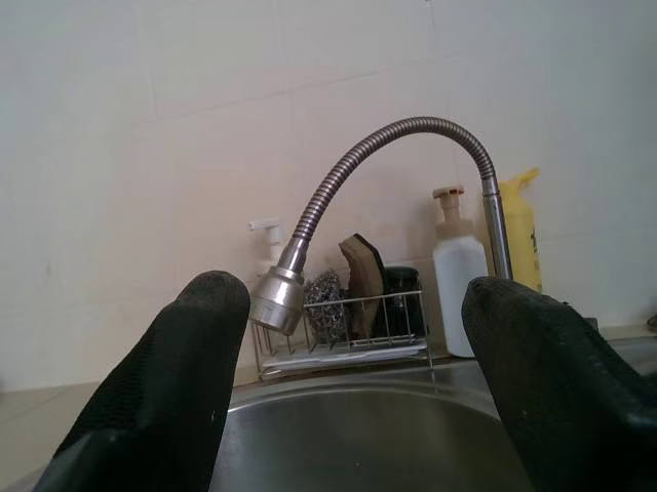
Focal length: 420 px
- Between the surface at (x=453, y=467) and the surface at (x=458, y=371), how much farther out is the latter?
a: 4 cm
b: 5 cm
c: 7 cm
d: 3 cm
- c: 7 cm
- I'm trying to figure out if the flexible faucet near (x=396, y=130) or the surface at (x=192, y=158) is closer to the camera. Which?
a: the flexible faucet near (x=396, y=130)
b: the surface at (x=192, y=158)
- a: the flexible faucet near (x=396, y=130)
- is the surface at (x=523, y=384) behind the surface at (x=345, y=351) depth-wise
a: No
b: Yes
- a: No
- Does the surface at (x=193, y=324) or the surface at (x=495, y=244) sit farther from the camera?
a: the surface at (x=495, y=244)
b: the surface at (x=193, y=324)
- a: the surface at (x=495, y=244)
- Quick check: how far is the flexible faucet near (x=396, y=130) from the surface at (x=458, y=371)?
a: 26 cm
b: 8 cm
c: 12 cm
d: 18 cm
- a: 26 cm
